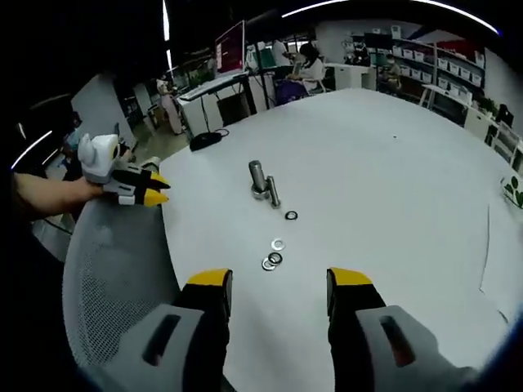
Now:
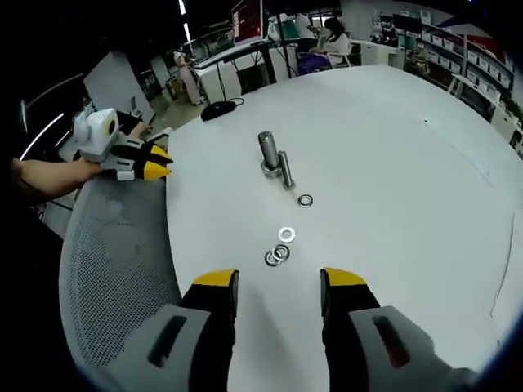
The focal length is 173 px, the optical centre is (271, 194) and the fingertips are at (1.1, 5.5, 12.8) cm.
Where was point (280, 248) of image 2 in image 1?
[273, 255]
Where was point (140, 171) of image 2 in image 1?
[141, 197]
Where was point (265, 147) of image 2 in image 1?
[255, 173]
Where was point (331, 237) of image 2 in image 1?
[316, 243]
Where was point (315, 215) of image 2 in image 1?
[303, 227]
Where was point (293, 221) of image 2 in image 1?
[283, 234]
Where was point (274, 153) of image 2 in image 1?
[262, 178]
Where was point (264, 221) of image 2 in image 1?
[257, 235]
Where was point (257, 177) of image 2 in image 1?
[247, 200]
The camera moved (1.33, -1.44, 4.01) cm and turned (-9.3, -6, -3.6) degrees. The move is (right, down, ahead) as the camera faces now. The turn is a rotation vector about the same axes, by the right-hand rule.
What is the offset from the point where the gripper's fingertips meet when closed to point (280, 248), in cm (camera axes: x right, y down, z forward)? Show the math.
Same point in image 1: (273, 255)
Lens distortion: too large to triangulate
Estimated depth ≈ 18.7 cm
Right of the camera ≈ 1.0 cm
Down from the camera ≈ 6.0 cm
From the fingertips = (right, down, depth) − fingertips = (1.0, 6.0, 18.7) − (1.1, 5.5, 12.8) = (-0.1, 0.5, 5.9) cm
If I closed now, would that point be between the fingertips? no
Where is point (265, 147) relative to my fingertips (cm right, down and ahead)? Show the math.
Same point in image 1: (255, 173)
Lens distortion: small
Corrected for the turn = (255, 173) rotated by (9.3, 6, 3.6) degrees = (275, 143)
Disparity in x = 275 − 265 = 10 px
Pixels from centre = 275 − 271 = 4 px
Depth = (focal length × move right − pixels from centre × move ahead) / disparity = (173 × 1.33 − 4 × 4.01) / 10 = (230.09 − 16.04) / 10 = 214.05 / 10 = 21.4 cm
Right of the camera ≈ -0.7 cm
Down from the camera ≈ -6.0 cm
From the fingertips = (right, down, depth) − fingertips = (-0.7, -6.0, 21.4) − (1.1, 5.5, 12.8) = (-1.8, -11.5, 8.6) cm
If I closed now, would that point be between the fingertips? no
